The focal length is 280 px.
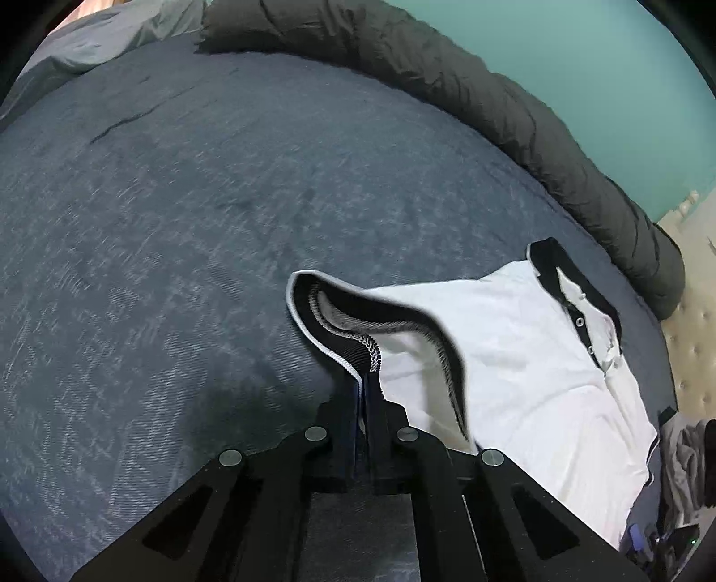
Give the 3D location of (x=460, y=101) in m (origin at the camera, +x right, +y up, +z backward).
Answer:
(0.208, 0.428, -0.435)

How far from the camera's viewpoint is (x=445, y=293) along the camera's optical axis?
179 mm

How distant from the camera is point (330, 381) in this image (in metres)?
0.138

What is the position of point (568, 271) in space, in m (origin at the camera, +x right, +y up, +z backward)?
(0.298, 0.048, -0.311)

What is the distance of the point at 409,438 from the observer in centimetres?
7.3

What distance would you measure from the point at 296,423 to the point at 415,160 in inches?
12.09

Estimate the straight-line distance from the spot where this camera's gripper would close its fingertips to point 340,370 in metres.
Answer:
0.015

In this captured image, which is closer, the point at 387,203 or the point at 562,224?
the point at 387,203

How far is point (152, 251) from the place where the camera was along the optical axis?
0.426 feet

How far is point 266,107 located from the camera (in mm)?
254

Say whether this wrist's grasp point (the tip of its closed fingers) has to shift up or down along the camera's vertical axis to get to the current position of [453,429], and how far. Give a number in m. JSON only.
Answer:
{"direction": "down", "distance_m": 0.030}

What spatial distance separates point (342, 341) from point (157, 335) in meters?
0.099

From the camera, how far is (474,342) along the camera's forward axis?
0.166m

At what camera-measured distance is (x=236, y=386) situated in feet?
0.389

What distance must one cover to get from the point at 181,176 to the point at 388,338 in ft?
0.644

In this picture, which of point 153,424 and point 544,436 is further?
point 544,436

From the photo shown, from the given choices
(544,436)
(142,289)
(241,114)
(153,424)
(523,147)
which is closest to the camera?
(153,424)

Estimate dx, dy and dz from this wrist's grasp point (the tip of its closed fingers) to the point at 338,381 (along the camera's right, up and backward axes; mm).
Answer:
(-12, -5, -8)

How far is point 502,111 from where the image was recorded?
433 mm

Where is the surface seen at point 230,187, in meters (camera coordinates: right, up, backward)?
(-0.098, 0.087, -0.176)

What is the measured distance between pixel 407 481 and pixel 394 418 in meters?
0.026

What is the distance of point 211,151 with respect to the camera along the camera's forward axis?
0.189 metres

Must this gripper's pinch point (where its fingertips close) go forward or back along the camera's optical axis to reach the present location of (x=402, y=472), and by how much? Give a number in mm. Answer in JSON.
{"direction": "back", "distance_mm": 67}

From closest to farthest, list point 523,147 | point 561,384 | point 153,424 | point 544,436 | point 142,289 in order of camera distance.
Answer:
point 153,424 < point 142,289 < point 544,436 < point 561,384 < point 523,147

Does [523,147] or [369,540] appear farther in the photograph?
[523,147]

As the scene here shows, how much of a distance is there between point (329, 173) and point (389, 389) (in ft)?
0.613

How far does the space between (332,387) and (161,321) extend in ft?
0.322
